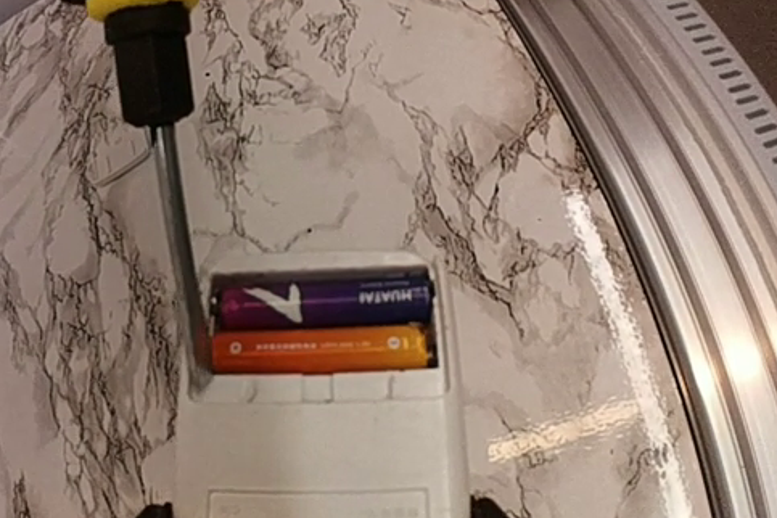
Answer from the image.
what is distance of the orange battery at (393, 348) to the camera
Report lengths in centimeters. Maybe 10.1cm.
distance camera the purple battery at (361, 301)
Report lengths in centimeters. The purple battery at (361, 301) sits about 10.7cm away.
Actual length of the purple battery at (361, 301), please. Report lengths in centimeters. Roughly 4.3cm at its longest.
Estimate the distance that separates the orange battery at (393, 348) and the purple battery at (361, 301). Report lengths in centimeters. Best guess: 1.2cm.
